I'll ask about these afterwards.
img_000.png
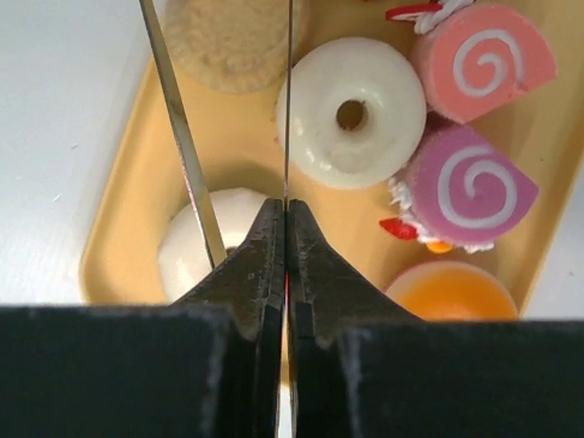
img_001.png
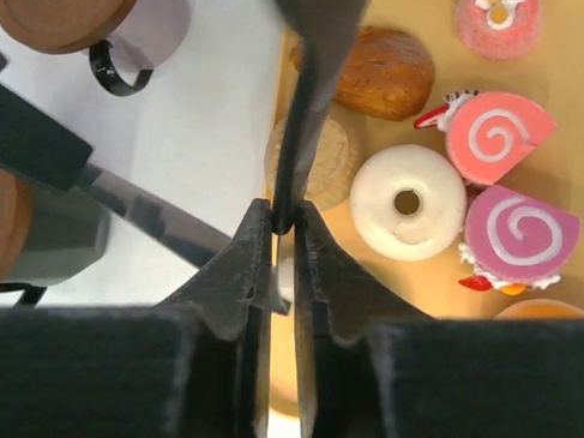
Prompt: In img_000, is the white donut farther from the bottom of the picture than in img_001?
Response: Yes

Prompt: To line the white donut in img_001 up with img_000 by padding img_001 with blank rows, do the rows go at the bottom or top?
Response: Bottom

